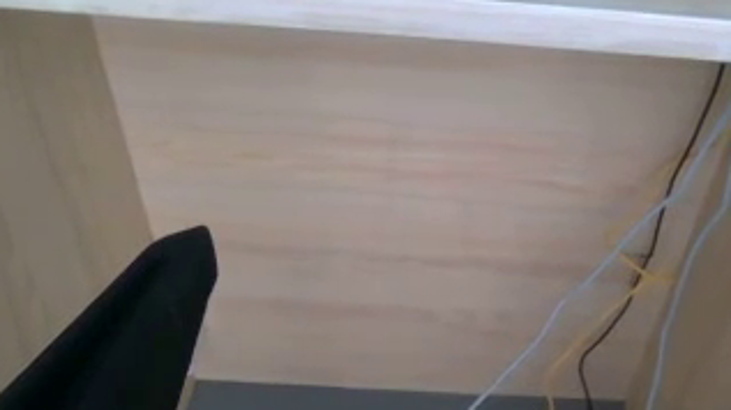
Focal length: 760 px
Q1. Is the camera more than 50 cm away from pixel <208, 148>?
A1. yes

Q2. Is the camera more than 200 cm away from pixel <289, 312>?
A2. no

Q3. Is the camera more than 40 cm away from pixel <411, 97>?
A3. yes

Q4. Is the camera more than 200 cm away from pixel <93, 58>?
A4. no

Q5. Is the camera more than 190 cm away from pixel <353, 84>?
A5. no

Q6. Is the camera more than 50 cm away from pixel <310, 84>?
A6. yes

